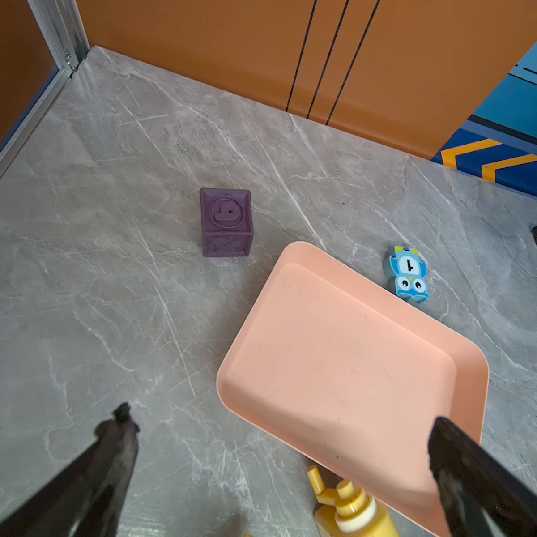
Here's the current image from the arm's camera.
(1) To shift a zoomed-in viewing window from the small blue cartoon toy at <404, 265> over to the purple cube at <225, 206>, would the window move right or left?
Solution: left
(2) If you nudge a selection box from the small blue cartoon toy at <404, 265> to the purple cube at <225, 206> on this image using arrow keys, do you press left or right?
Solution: left
